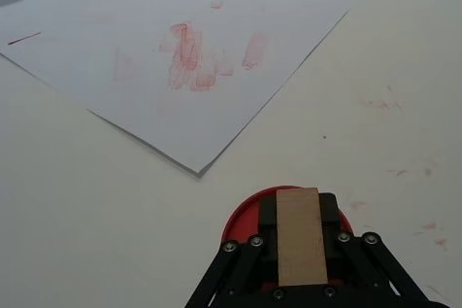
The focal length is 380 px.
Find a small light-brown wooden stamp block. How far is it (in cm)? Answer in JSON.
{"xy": [300, 239], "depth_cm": 14.4}
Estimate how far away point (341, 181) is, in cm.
21.7
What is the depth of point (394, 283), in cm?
12.3
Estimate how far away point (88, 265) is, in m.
0.177
